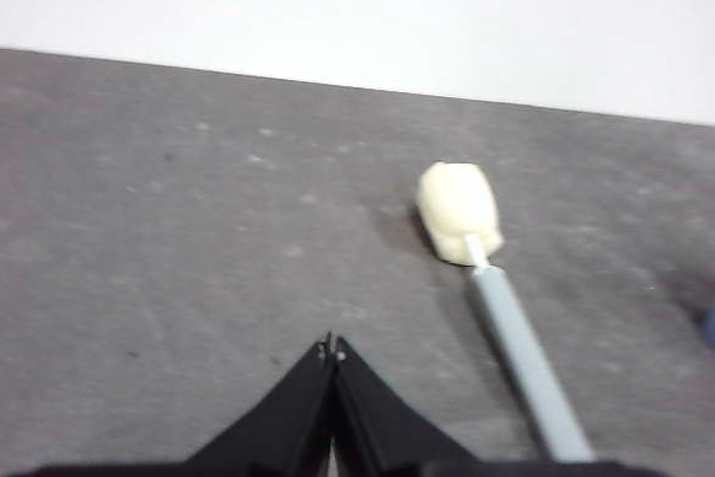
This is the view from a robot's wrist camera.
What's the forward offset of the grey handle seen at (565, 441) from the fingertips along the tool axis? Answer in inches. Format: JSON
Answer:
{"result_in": 4.0}
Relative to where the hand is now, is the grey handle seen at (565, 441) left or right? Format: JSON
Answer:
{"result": "right"}
